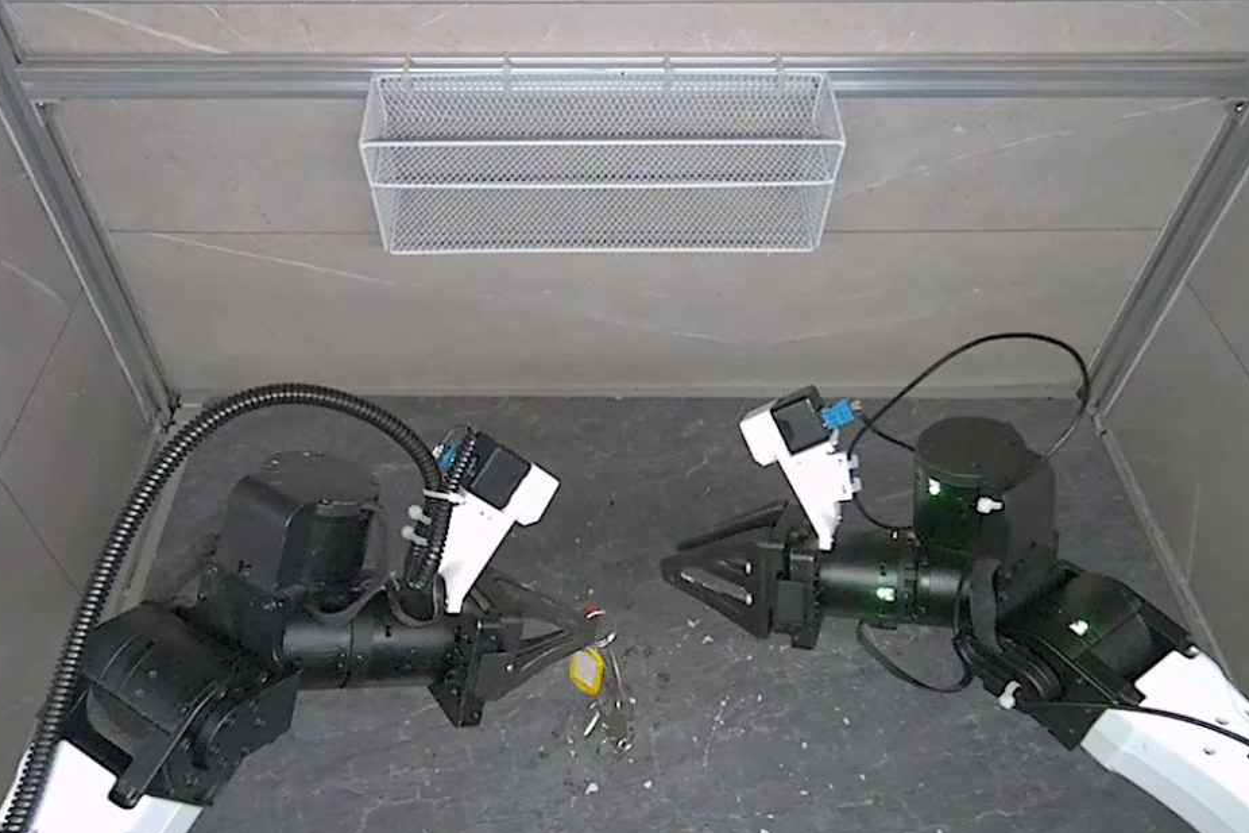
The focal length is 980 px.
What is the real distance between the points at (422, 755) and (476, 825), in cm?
8.7
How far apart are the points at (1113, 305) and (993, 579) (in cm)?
80.5
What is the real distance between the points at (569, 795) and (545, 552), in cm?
27.6
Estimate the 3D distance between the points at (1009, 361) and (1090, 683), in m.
0.838
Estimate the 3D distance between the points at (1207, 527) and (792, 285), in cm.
53.1
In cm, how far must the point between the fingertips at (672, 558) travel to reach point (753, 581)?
6.8
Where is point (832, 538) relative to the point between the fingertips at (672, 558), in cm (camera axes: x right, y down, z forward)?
9.3, -1.7, -5.5
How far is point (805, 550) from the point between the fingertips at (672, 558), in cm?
11.0
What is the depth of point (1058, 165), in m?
1.020
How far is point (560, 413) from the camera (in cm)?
121.2
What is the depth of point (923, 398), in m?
1.227
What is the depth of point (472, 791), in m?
0.912
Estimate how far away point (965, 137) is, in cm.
99.8
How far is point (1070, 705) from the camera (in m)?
0.505
